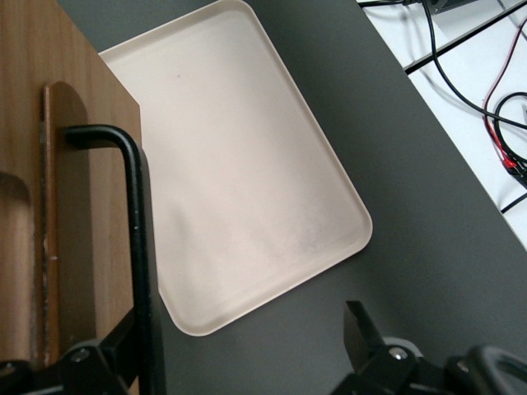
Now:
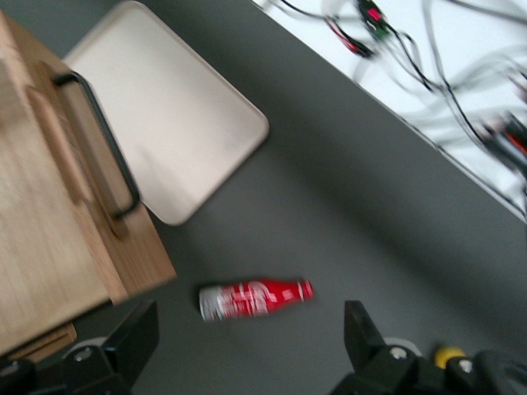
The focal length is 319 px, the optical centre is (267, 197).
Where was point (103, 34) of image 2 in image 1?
[182, 29]
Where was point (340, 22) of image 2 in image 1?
[500, 126]
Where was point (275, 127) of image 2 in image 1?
[378, 238]
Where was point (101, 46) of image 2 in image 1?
[174, 43]
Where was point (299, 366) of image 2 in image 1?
out of view
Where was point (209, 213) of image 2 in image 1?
[247, 334]
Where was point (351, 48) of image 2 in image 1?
[507, 166]
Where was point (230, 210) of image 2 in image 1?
[279, 339]
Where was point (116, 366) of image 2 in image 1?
on the gripper
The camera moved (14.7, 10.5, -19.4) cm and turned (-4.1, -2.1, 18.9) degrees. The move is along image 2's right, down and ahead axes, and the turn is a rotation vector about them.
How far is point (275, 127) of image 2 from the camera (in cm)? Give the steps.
In image 1: (378, 238)
Lens distortion: small
Without the rotation = (378, 238) rotated by (4.1, 2.1, -18.9) degrees = (394, 175)
Shift in x = 394 - 275 = 119 px
Pixels from centre = 394 - 267 = 127 px
Depth = (focal length * move right - pixels from centre * move ahead) / shift = (319 * 14.7 - 127 * (-19.4)) / 119 = (4689.3 - (-2463.8)) / 119 = 7153.1 / 119 = 60.1 cm
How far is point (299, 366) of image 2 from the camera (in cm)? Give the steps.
In image 1: out of view, so can't triangulate
Estimated depth: about 56.1 cm
